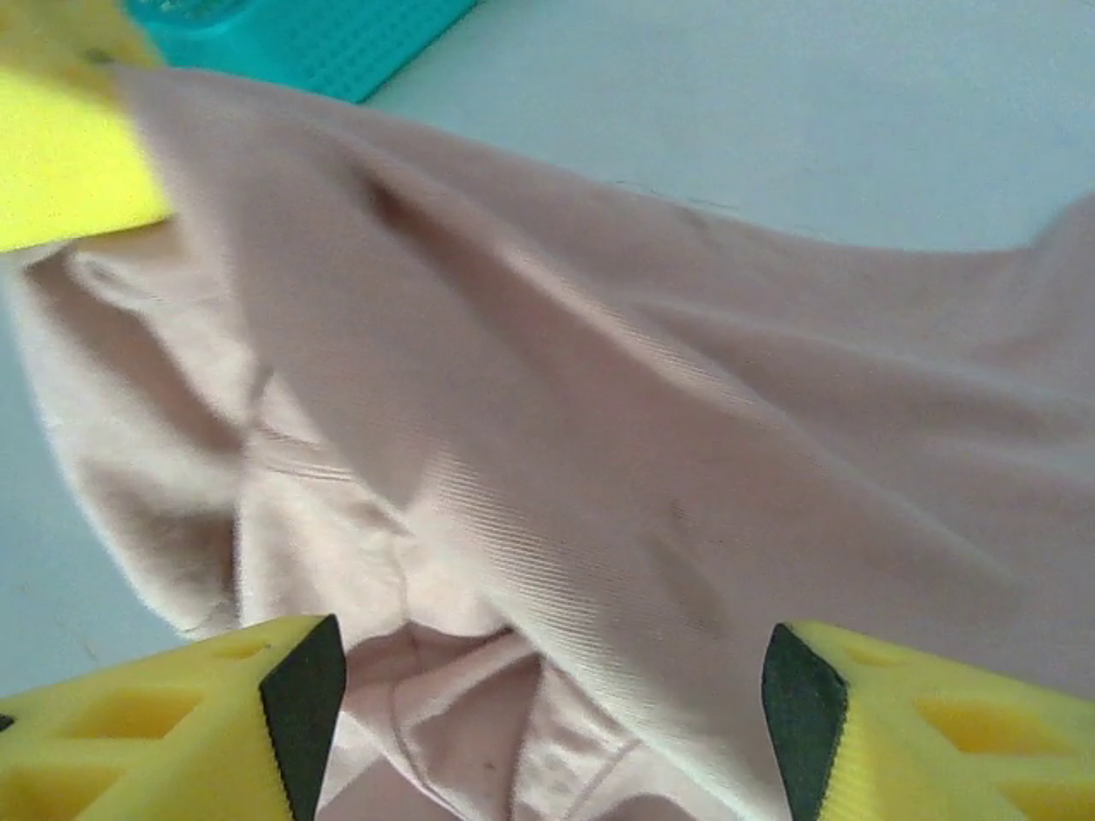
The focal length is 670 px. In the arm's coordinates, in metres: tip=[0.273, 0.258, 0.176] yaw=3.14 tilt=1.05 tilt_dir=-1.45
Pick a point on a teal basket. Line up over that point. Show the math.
Teal basket: pixel (320, 47)
Where the gripper would land: (653, 758)
Gap right in the image ≈ -0.171 m
Gap up in the image ≈ 0.396 m
Image right, in the arm's axes = (cos(yaw), sin(yaw)) = (cos(3.14), sin(3.14)) = (-1.000, 0.002)
Image up, in the arm's axes = (-sin(yaw), cos(yaw)) = (-0.002, -1.000)
Move = gap right × image right + gap up × image up = -0.171 × (-1.000, 0.002) + 0.396 × (-0.002, -1.000) = (0.170, -0.396) m
Target = tip + move = (0.273, 0.258) + (0.170, -0.396) = (0.443, -0.138) m
Distance to move = √(0.170² + (-0.396)²) = 0.431 m
Lined up before moving (within 0.02 m)? 0.431 ≥ 0.02, so no
